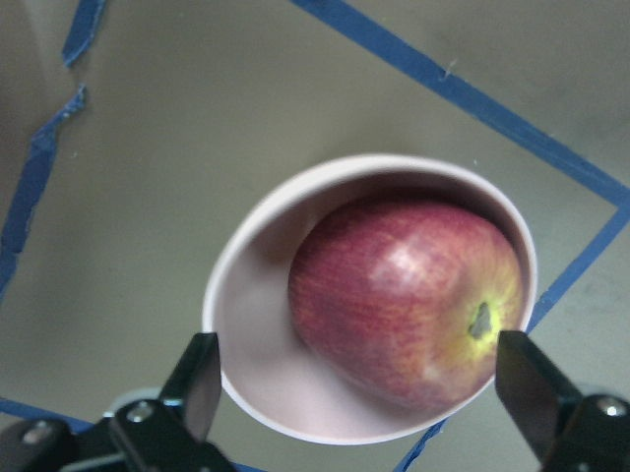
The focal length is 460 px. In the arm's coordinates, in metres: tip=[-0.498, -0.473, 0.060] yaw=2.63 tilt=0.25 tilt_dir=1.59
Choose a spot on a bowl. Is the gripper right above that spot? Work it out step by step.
Bowl: at (250, 334)
Spot straight below the gripper: (354, 339)
Offset right in the image ≈ -0.039 m
Offset up in the image ≈ -0.016 m
Image right, in the arm's axes = (cos(yaw), sin(yaw)) = (cos(2.63), sin(2.63)) = (-0.872, 0.490)
Image up, in the arm's axes = (-sin(yaw), cos(yaw)) = (-0.490, -0.872)
Move = offset right * image right + offset up * image up = -0.039 * (-0.872, 0.490) + (-0.016) * (-0.490, -0.872) = (0.042, -0.005) m
New position = tip + move = (-0.498, -0.473) + (0.042, -0.005) = (-0.456, -0.478) m
Distance to move = sqrt(0.042^2 + (-0.005)^2) = 0.042 m
Lined up (within 0.02 m)? 0.042 >= 0.02, so no
